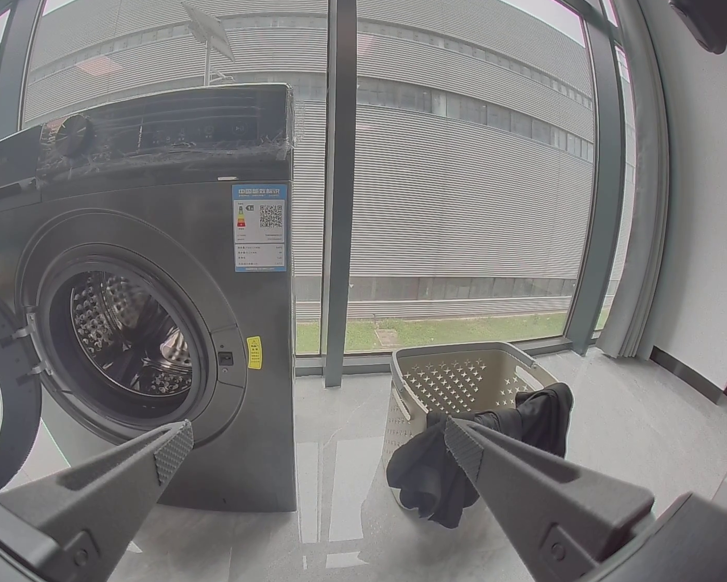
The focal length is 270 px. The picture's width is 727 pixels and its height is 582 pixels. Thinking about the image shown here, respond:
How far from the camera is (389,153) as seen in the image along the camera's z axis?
37.12 inches

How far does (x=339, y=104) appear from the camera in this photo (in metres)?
0.722

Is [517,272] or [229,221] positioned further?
[517,272]

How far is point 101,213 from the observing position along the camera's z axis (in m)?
0.245

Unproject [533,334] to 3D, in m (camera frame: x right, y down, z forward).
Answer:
(0.980, 0.246, 1.445)

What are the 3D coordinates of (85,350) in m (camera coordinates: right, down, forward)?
(-0.551, 0.125, 0.359)

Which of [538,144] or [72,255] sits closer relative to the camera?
[72,255]

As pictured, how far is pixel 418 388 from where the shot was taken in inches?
28.63

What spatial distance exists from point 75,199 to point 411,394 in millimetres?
650

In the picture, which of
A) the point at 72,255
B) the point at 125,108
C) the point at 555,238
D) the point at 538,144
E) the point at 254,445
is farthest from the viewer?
the point at 555,238

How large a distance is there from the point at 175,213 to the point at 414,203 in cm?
90.4

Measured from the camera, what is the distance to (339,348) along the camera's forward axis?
988 millimetres

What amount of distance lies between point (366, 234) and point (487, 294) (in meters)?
0.666

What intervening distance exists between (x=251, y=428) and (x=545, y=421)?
23.44 inches

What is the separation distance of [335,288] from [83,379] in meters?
0.742

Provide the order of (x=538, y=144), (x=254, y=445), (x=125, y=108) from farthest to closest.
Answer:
(x=538, y=144)
(x=254, y=445)
(x=125, y=108)

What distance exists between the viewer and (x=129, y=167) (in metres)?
0.234

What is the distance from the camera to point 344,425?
0.846m

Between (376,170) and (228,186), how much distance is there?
774 mm

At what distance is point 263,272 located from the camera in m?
0.329

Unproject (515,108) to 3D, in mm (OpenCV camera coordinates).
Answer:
(706, -790, 999)

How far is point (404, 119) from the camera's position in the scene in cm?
91.3

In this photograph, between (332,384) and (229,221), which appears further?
(332,384)
